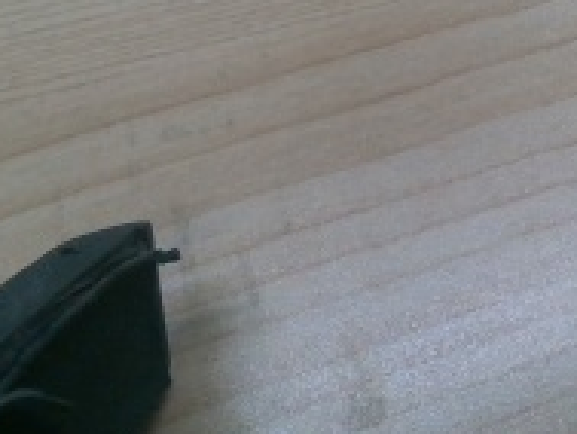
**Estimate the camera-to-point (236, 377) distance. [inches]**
4.0 in.

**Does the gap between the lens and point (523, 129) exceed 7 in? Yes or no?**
No.

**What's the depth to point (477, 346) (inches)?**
3.8 in.

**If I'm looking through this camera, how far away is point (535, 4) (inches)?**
4.8 in.

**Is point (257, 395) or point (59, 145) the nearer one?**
Point (257, 395).

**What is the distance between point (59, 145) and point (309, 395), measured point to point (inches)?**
2.5 in.

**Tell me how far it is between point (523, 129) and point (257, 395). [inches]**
2.4 in.

